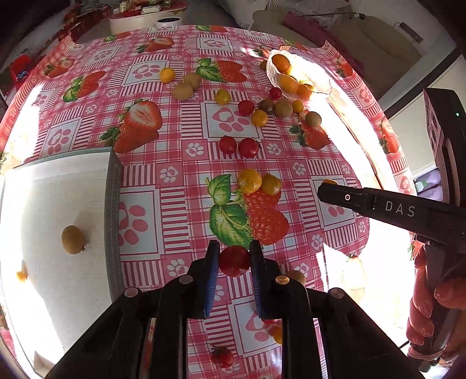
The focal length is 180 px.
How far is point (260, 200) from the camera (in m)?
0.19
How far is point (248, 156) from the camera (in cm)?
19.5
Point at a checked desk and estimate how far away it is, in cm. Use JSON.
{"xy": [180, 140], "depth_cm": 19.1}
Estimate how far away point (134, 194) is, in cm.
16.1
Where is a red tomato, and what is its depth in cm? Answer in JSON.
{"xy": [234, 260], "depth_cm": 11.1}
